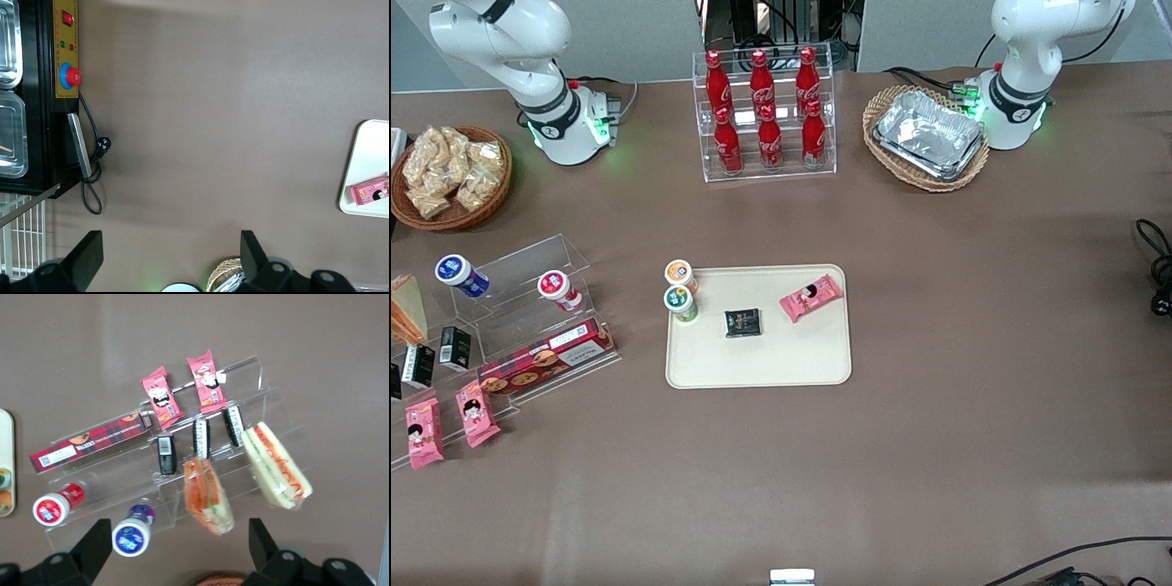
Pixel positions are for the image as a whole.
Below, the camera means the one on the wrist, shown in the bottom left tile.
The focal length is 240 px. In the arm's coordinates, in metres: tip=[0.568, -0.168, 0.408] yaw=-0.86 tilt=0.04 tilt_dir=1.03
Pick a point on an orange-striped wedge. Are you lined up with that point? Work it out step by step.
Orange-striped wedge: pixel (208, 494)
Going straight down, the gripper lands at: (194, 456)
Offset right in the image ≈ 0.022 m
Offset up in the image ≈ -0.043 m
Image right, in the arm's axes = (cos(yaw), sin(yaw)) = (cos(-0.86), sin(-0.86)) = (0.652, -0.758)
Image up, in the arm's axes = (-sin(yaw), cos(yaw)) = (0.758, 0.652)
Move = offset right · image right + offset up · image up = 0.022 · (0.652, -0.758) + (-0.043) · (0.758, 0.652) = (-0.018, -0.045) m
New position = tip + move = (0.568, -0.168) + (-0.018, -0.045) = (0.550, -0.213) m
Length of the move = √((-0.018)² + (-0.045)²) = 0.048 m
Lined up (within 0.02 m)? 0.048 ≥ 0.02, so no
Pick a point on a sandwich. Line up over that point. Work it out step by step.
Sandwich: pixel (277, 465)
Going straight down, the gripper lands at: (194, 456)
Offset right in the image ≈ 0.127 m
Offset up in the image ≈ -0.007 m
Image right, in the arm's axes = (cos(yaw), sin(yaw)) = (cos(-0.86), sin(-0.86)) = (0.652, -0.758)
Image up, in the arm's axes = (-sin(yaw), cos(yaw)) = (0.758, 0.652)
Move = offset right · image right + offset up · image up = 0.127 · (0.652, -0.758) + (-0.007) · (0.758, 0.652) = (0.077, -0.101) m
New position = tip + move = (0.568, -0.168) + (0.077, -0.101) = (0.645, -0.269) m
Length of the move = √(0.077² + (-0.101)²) = 0.127 m
Lined up already (within 0.02 m)? 0.127 ≥ 0.02, so no
